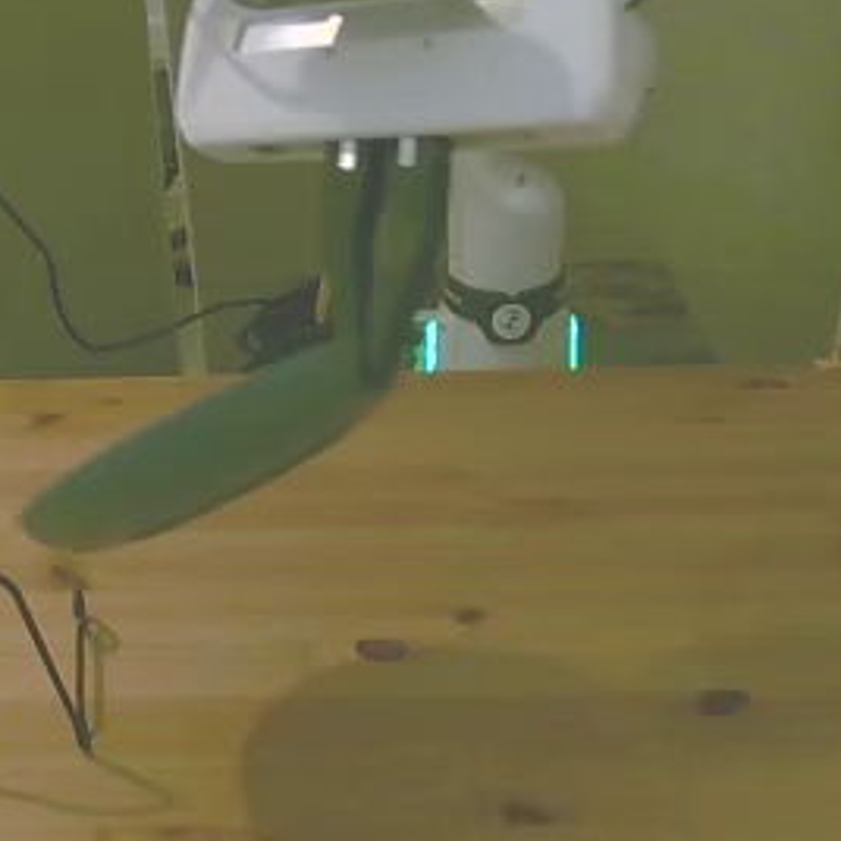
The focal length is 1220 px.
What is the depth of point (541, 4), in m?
0.46
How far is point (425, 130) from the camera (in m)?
0.49
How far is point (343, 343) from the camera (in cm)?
49.5
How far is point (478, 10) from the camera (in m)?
0.47
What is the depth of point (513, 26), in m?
0.46
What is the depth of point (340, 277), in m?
0.50
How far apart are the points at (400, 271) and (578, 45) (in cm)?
11.2
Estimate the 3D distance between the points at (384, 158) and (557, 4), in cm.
8.7
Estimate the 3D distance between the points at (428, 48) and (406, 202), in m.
0.06
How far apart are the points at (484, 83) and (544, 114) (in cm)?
2.6
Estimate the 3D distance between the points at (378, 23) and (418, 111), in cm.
4.2
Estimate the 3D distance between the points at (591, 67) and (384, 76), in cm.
8.5
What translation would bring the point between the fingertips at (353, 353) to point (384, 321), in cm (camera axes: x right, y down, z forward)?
1.3, -1.3, -0.1
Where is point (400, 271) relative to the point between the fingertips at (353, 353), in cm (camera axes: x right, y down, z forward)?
1.9, -3.4, -0.1
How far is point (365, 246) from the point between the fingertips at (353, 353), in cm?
4.4
